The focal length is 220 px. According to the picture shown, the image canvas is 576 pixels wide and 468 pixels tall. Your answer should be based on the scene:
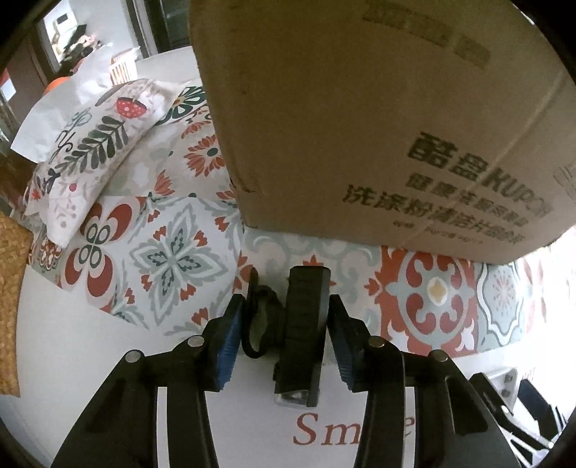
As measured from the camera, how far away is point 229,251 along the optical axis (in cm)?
13.9

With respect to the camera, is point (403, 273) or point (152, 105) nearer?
point (403, 273)

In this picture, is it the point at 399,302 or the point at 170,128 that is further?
the point at 170,128

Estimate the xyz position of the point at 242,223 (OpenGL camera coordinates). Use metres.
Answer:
(-0.029, 0.014, -0.147)

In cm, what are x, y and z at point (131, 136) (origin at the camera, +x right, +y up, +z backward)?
(-15.2, 10.7, -16.1)

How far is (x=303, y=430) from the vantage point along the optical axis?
96 mm

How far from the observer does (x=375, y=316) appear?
0.404ft

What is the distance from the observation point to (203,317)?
0.123 m

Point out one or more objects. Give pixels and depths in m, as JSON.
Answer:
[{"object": "black bike light", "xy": [304, 324], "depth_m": 0.097}]

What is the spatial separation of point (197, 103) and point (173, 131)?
55mm

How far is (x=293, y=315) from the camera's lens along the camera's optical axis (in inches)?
3.92

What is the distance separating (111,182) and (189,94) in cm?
15.5

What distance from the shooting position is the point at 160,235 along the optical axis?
14.3 cm

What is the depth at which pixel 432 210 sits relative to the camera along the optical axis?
0.086m

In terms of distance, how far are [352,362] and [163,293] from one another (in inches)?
4.70

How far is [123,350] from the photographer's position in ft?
0.363

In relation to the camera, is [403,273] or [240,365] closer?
[240,365]

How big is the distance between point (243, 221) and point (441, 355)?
129 mm
